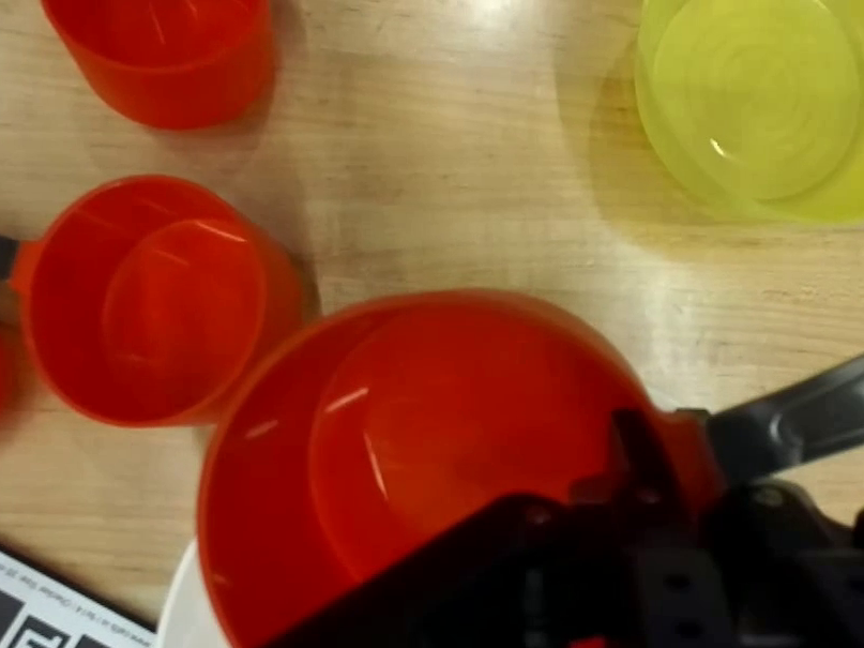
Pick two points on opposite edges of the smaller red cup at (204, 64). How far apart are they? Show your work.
True span ≈ 5.6 cm
Edges: (77, 64), (274, 64)
Span in pixels = 274 - 77 = 197 px
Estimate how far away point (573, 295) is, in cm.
28.4
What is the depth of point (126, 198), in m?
0.23
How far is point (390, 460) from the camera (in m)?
0.20
